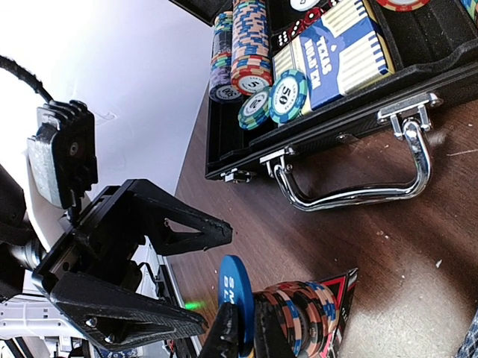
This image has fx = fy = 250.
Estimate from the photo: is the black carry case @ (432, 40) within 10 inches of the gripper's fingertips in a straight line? Yes.
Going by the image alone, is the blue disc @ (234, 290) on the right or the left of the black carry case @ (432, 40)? Left.
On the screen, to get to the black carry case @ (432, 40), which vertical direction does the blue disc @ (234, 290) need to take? Up.
